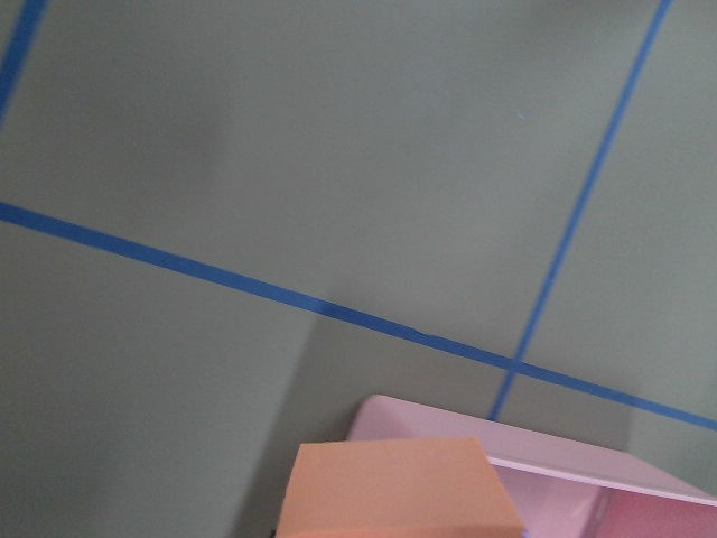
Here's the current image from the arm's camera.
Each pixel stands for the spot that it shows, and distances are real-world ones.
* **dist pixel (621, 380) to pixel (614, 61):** 29.2 cm
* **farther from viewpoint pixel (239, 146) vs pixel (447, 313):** pixel (447, 313)
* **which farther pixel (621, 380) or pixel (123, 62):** pixel (621, 380)
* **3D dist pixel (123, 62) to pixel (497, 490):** 29.5 cm
